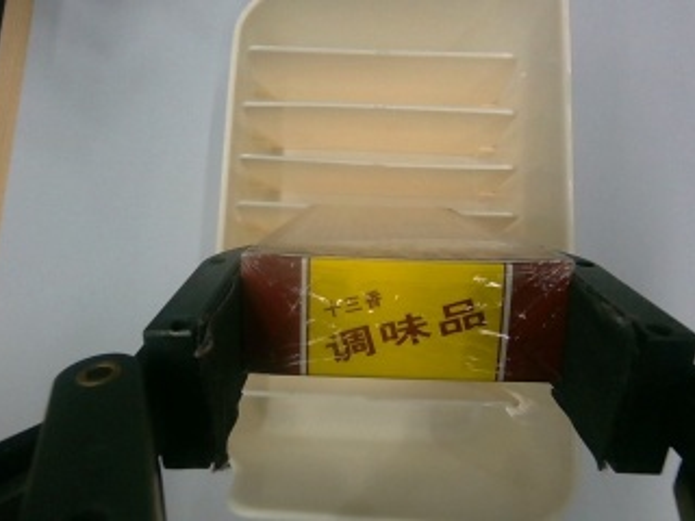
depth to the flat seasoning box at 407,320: 8.0 cm.
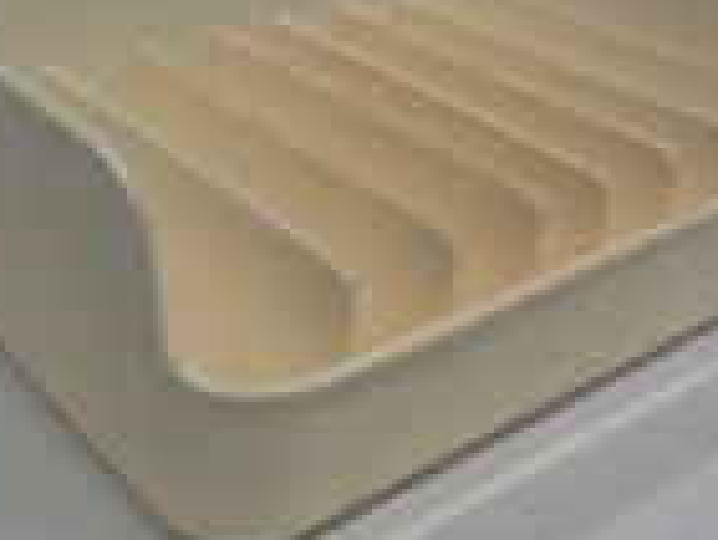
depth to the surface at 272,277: 22.3 cm.
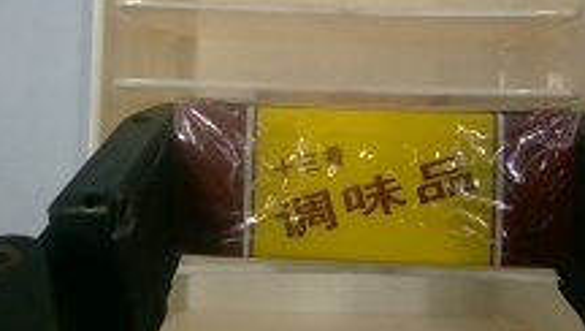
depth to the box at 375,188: 7.9 cm.
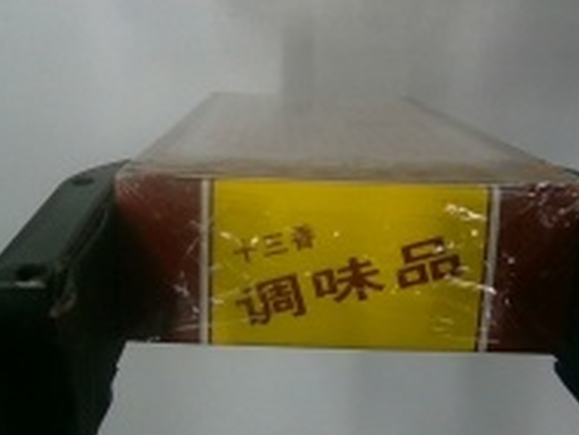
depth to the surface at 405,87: 25.7 cm.
